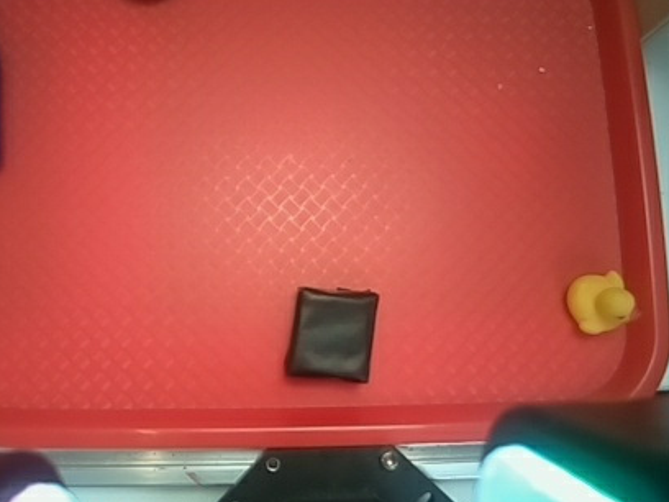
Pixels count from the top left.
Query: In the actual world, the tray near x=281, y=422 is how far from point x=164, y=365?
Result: 7.3 cm.
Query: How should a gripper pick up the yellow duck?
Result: Grip it gently around the body, taking care not to bump the raised rim beside it.
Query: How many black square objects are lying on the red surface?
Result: Just one
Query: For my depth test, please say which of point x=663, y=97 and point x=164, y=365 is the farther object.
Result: Point x=663, y=97.
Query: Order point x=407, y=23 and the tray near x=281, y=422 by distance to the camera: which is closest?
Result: The tray near x=281, y=422.
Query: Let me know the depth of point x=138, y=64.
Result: 31.8 cm.
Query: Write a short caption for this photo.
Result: Items on a red tray
